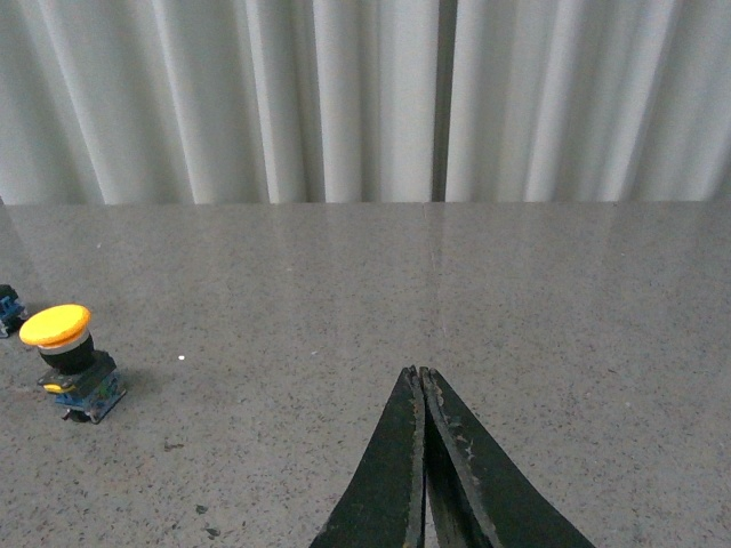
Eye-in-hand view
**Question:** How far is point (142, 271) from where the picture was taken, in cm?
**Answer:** I'd say 50.8 centimetres.

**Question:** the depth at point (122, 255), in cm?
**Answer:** Roughly 54.2 centimetres.

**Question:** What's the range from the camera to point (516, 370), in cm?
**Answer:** Roughly 36.0 centimetres.

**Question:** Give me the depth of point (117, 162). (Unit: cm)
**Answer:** The depth is 68.4 centimetres.

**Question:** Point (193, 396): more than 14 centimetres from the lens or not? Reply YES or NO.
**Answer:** YES

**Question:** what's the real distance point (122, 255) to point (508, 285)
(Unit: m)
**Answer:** 0.447 metres

